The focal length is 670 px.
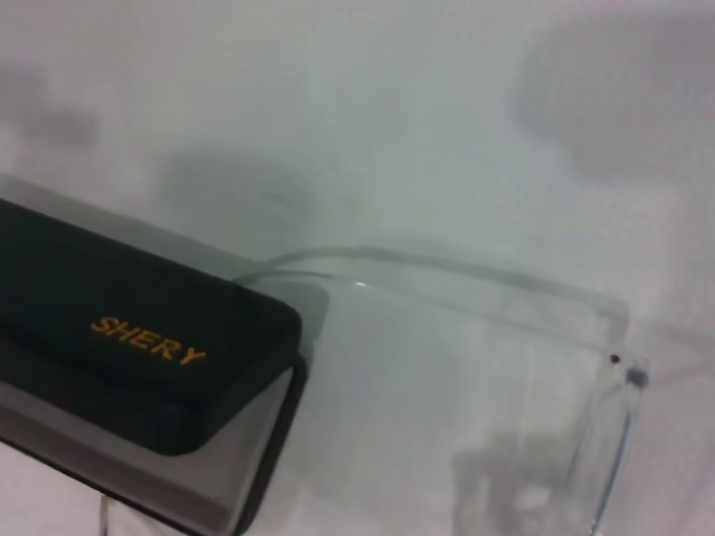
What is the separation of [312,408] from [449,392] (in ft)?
0.161

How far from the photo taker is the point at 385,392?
23.6 cm

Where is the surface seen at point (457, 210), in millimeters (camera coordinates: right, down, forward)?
(33, -21, 239)

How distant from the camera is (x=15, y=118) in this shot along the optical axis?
0.284 meters

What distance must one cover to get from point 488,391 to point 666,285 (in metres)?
0.067

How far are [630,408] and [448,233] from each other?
82 millimetres

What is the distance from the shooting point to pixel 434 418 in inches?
9.10

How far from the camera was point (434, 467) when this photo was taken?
22.9cm

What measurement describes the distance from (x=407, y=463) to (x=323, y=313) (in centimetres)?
6.0

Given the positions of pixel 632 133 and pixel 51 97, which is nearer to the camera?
pixel 632 133

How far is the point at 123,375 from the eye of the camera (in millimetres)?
172

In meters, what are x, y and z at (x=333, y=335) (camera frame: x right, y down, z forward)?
(-0.011, 0.023, 0.243)

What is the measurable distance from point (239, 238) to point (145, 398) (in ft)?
0.318

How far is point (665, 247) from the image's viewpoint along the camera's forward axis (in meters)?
0.223

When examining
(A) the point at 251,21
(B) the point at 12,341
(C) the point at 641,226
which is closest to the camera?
(B) the point at 12,341

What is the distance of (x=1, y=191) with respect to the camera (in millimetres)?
282

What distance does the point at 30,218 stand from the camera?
247mm

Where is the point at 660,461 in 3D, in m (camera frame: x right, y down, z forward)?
(0.093, 0.060, 0.214)

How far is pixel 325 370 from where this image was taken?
242 mm

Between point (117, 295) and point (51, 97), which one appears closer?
point (117, 295)

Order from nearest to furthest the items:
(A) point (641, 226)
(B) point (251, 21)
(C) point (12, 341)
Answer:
1. (C) point (12, 341)
2. (A) point (641, 226)
3. (B) point (251, 21)

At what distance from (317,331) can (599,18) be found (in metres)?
0.147
